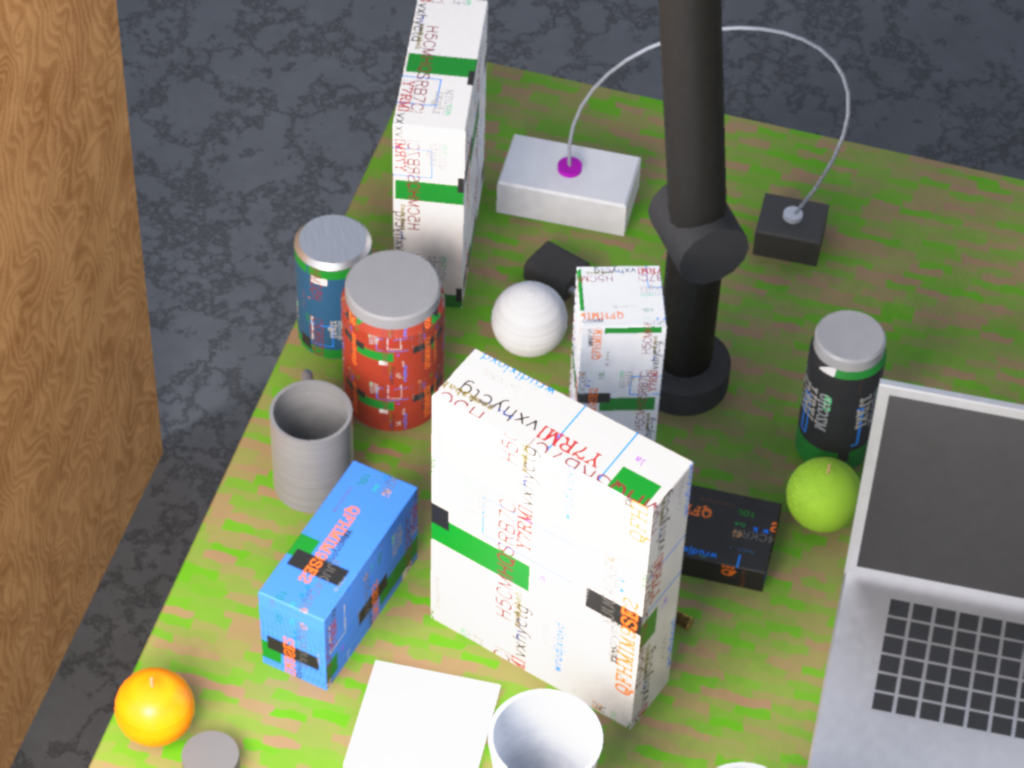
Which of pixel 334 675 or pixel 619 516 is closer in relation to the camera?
pixel 619 516

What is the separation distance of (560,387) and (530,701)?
40.8 cm

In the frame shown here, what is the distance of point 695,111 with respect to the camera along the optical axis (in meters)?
2.247

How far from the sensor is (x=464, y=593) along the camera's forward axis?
2311 mm

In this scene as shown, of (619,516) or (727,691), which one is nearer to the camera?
(619,516)

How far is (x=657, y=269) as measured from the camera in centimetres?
231.6

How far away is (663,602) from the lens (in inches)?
87.26

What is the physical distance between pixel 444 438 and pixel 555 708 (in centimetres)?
22.4

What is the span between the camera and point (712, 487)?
2462 millimetres

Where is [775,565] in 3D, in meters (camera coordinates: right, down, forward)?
(0.219, 0.151, 2.410)

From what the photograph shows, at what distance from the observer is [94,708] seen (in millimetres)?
3201

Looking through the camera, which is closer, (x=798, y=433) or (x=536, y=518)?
(x=536, y=518)

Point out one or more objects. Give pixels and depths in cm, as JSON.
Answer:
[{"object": "charger", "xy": [554, 269], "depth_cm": 258.9}, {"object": "jar", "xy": [392, 339], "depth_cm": 239.6}]

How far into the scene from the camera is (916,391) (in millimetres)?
2247

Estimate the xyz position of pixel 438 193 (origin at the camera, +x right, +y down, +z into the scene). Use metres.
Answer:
(-0.063, -0.163, 2.481)

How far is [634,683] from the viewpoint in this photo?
2.251 meters

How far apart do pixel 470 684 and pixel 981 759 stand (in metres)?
0.408

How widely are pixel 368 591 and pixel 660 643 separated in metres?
0.240
